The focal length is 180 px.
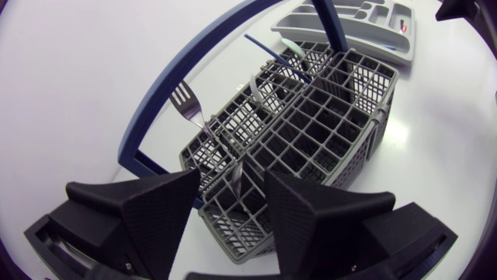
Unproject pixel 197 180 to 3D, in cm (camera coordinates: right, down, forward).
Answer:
(-2.9, 3.5, 10.9)

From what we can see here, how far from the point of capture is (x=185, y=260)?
0.238 metres

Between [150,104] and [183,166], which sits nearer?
[150,104]

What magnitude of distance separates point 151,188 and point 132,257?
2.7cm

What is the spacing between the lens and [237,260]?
102mm

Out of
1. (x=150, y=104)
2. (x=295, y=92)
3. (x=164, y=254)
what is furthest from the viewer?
(x=295, y=92)

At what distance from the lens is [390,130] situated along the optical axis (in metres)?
0.187

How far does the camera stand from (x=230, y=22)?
0.288 ft

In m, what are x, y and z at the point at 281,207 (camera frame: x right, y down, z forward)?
(0.018, 0.037, 0.072)

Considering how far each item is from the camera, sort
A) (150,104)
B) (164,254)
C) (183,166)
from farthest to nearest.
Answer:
(183,166) > (150,104) > (164,254)

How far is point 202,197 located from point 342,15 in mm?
565

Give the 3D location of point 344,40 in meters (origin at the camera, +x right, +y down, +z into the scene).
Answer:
(0.107, -0.090, 0.145)

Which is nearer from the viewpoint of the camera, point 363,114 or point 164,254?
point 164,254

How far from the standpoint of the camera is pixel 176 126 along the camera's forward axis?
493 millimetres

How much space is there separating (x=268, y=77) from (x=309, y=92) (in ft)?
0.224

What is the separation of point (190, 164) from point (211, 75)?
0.420 meters

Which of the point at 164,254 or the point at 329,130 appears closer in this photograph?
the point at 164,254

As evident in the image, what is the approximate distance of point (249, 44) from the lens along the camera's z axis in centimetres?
54.2

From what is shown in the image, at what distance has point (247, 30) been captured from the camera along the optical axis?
0.631 metres

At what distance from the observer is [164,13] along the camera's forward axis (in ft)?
1.525

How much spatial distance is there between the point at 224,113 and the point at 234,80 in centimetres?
27.9

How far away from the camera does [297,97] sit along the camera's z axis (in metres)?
0.156

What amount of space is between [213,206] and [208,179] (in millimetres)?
32
